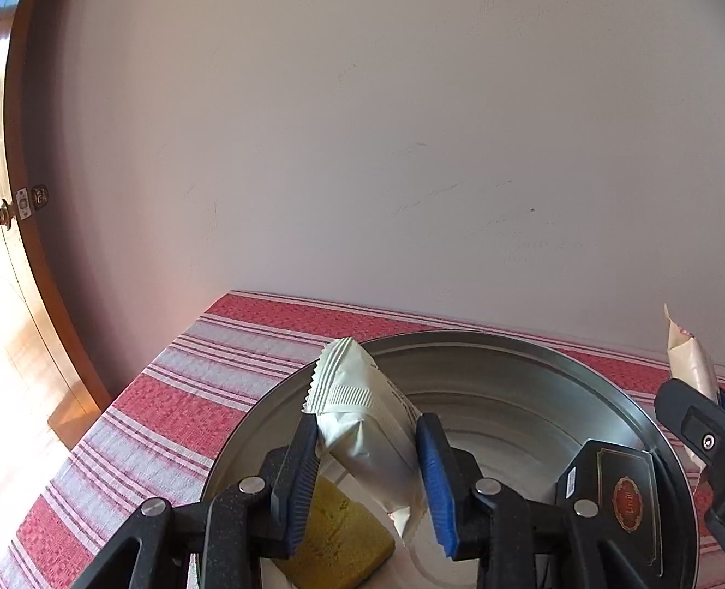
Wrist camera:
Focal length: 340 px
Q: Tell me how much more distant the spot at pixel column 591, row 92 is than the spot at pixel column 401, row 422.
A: 11.0 centimetres
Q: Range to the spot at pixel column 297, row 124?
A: 30.5 centimetres
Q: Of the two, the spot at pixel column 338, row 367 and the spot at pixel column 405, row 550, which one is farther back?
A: The spot at pixel column 405, row 550
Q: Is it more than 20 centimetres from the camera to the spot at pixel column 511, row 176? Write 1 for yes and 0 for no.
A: 1
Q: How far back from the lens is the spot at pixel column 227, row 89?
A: 29.7 centimetres
